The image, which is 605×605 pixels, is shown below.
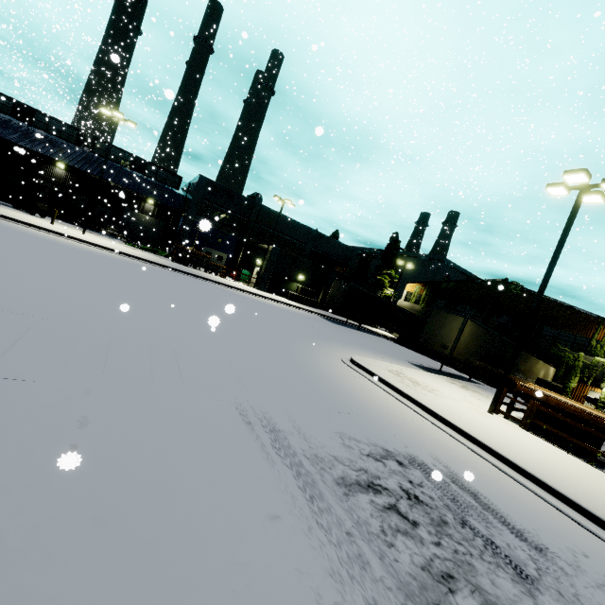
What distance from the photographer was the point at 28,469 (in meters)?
3.05

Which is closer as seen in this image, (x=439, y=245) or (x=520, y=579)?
(x=520, y=579)

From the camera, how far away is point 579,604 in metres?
3.97

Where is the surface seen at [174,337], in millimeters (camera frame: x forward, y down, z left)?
(8578, 1005, 3632)

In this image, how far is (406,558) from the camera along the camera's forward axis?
3.68 metres

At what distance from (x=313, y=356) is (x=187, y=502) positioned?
922 centimetres

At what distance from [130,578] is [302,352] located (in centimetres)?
1017

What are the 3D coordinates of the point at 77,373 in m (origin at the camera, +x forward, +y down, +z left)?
(5.05, 1.19, 3.75)

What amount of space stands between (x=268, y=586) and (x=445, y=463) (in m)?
5.44

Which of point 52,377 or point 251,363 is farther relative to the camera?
point 251,363

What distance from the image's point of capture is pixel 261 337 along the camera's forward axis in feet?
40.7

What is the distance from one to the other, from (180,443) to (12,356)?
3.21m

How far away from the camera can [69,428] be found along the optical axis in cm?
378

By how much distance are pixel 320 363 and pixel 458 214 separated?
66.4 m

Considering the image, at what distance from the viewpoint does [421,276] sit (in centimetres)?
6009

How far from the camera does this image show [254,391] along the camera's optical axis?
6906 mm

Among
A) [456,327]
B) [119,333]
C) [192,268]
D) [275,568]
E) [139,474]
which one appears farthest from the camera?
[192,268]

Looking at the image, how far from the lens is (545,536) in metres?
5.30

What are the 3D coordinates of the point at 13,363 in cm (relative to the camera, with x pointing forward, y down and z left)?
(471, 95, 450)

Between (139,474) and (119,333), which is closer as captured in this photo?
(139,474)

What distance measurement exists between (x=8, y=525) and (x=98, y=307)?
7.40 metres

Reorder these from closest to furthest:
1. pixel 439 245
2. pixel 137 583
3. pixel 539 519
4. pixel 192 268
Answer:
pixel 137 583 → pixel 539 519 → pixel 192 268 → pixel 439 245

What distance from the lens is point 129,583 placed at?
2396 millimetres
